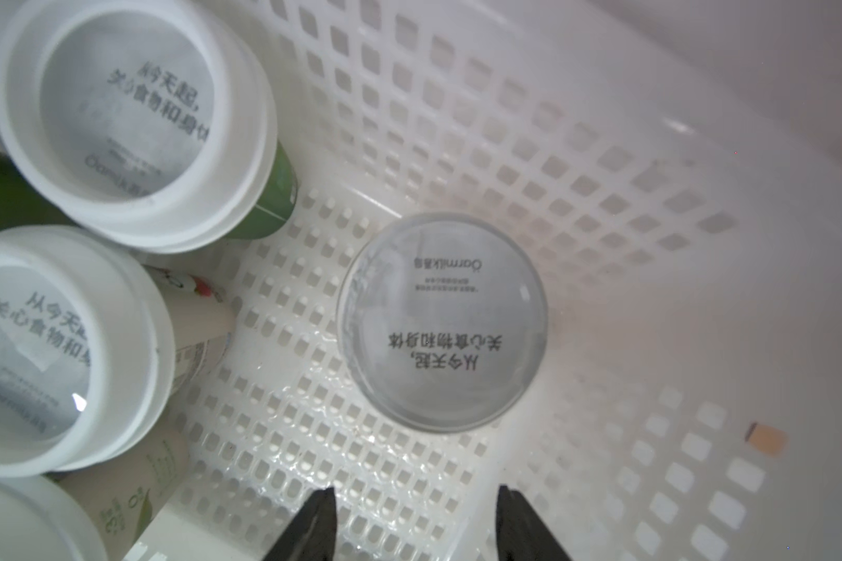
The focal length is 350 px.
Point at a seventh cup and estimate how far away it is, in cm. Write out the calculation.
Pixel: (442, 329)
Edges: (336, 323), (547, 323)
Size in the image = 547 - 336 = 211 px
Physical size: about 7.0 cm
Depth = focal length * physical size / size in the image = 350 * 7.0 / 211 = 11.6 cm
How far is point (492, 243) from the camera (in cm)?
11.8
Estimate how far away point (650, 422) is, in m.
0.122
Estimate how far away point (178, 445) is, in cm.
17.2
